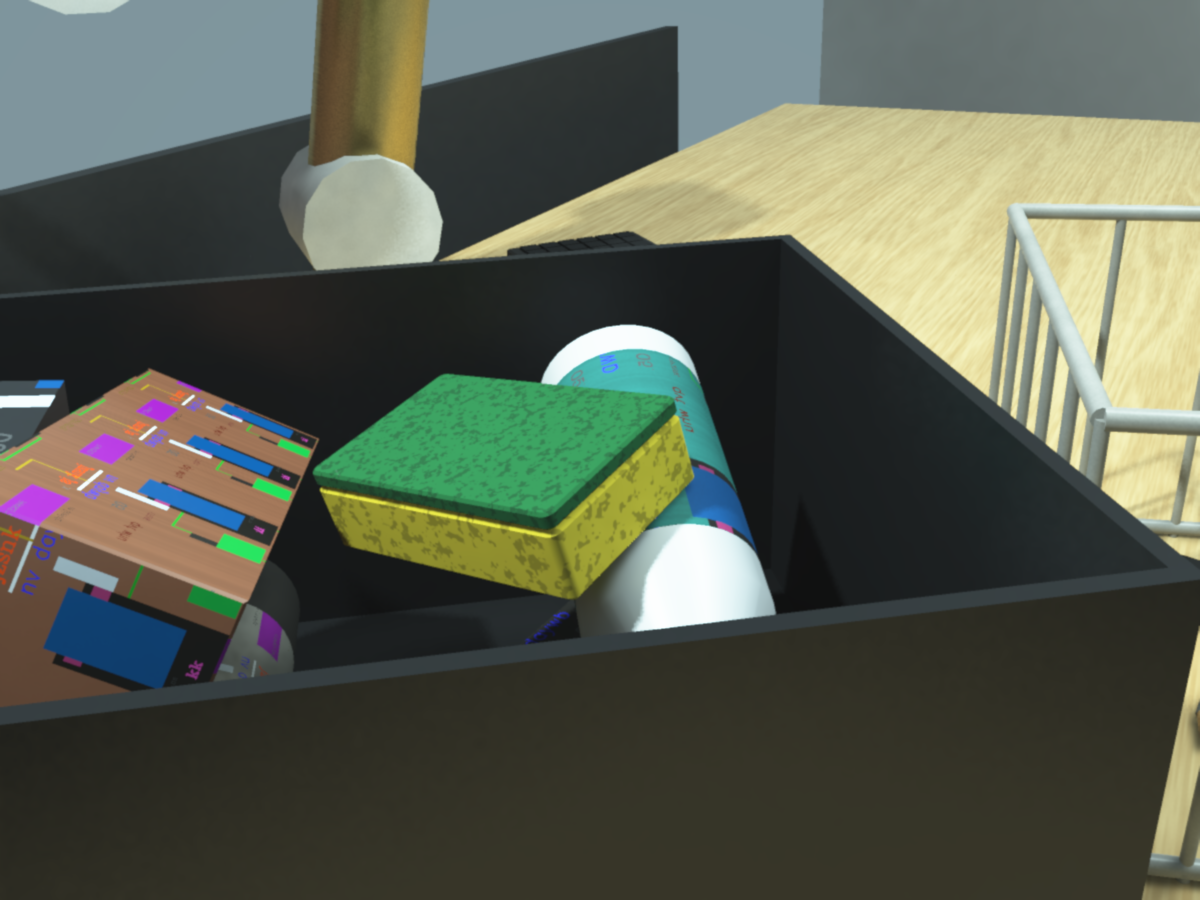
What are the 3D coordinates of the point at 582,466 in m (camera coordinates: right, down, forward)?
(-0.005, 0.005, 0.356)

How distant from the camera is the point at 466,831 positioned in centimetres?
25.5

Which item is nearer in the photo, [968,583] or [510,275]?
[968,583]

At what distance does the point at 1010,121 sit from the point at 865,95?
3.389 metres

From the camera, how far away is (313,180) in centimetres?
85.0

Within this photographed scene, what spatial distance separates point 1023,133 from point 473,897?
5.140ft

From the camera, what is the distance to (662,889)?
10.67 inches

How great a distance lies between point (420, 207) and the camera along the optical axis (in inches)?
34.09

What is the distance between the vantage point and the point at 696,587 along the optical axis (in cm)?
36.4

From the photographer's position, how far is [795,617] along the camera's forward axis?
25.1cm

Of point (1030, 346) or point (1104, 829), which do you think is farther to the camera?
point (1030, 346)

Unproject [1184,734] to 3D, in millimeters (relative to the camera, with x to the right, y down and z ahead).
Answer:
(232, 113, 475)

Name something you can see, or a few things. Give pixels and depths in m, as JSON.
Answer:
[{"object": "box", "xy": [136, 539], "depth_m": 0.286}]

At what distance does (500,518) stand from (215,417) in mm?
146

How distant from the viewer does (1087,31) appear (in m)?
3.605

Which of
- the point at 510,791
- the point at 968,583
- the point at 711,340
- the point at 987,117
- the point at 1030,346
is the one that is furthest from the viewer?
the point at 987,117

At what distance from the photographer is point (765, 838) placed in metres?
0.270

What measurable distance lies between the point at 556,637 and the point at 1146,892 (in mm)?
231
